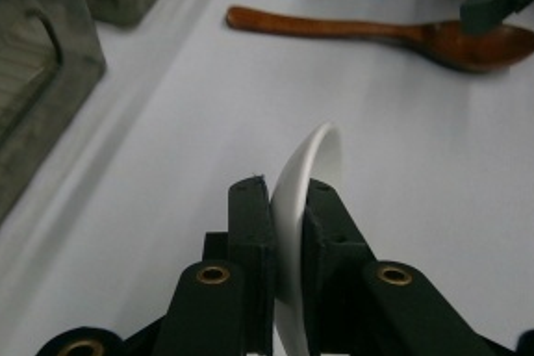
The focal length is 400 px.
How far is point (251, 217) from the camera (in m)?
0.089
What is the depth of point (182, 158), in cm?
19.9
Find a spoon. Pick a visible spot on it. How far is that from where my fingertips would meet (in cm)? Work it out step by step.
Where the fingertips would meet: pixel (277, 212), depth: about 11.4 cm
Spoon: pixel (490, 50), depth: about 23.0 cm
Forward = object depth - fingertip depth = 23.0 - 11.4 = 11.6 cm
Right of the fingertips: about 13.3 cm
Down from the fingertips: about -8.5 cm
Total distance = sqrt(forward^2 + right^2 + down^2) = sqrt(11.6^2 + 13.3^2 + (-8.5)^2) = 19.6 cm
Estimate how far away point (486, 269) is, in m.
0.179
